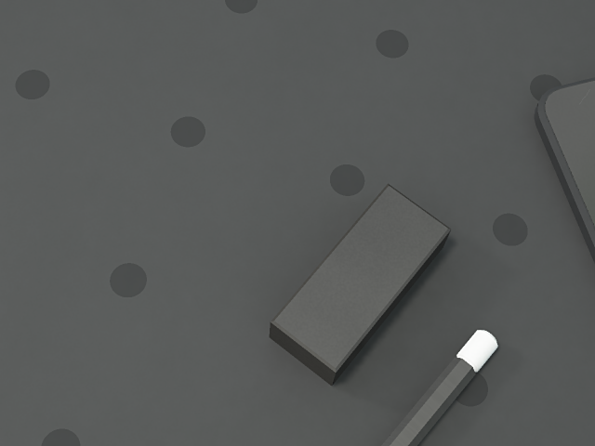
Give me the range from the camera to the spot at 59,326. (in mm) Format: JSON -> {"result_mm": 335}
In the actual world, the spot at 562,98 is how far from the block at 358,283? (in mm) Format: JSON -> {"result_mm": 99}
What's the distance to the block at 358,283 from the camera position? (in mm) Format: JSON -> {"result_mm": 327}
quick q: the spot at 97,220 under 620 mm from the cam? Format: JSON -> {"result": true}
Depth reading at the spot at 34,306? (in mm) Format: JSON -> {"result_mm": 337}
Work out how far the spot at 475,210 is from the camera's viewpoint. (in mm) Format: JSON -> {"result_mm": 356}
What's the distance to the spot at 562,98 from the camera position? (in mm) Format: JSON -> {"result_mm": 365}
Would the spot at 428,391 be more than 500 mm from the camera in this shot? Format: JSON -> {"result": false}
